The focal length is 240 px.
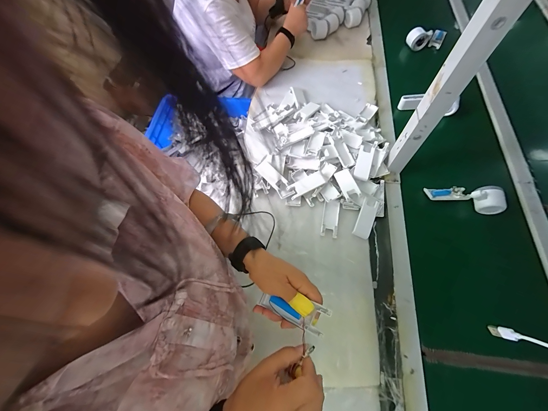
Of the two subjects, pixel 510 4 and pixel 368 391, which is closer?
pixel 510 4

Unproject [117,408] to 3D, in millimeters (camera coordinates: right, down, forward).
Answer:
(-127, 165, 193)

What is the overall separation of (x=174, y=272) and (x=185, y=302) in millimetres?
39

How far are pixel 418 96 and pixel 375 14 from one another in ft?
1.72

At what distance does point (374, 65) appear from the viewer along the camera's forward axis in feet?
2.76

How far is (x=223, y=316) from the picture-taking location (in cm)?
30.5

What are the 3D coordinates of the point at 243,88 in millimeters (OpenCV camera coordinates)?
(-119, -463, 940)

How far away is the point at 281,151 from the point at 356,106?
0.30m

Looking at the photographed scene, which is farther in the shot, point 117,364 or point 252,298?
point 252,298

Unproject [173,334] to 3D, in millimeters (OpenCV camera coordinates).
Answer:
(-102, 131, 241)

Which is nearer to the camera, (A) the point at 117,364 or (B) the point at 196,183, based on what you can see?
(A) the point at 117,364

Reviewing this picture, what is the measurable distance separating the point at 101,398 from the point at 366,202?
56.3cm

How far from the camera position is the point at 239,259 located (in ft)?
1.20

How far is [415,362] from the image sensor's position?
1.532 ft

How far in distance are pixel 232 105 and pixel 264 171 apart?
0.42 metres

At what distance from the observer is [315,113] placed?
71.8cm

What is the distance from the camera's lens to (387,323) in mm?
497

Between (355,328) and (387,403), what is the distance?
132 mm

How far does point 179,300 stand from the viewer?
238 millimetres

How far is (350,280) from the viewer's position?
1.756 feet

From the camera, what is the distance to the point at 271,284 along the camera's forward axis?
1.066 ft

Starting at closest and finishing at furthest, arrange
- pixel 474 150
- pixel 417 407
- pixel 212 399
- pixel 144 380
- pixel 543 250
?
pixel 144 380, pixel 212 399, pixel 417 407, pixel 543 250, pixel 474 150

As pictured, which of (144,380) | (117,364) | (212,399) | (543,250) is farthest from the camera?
(543,250)
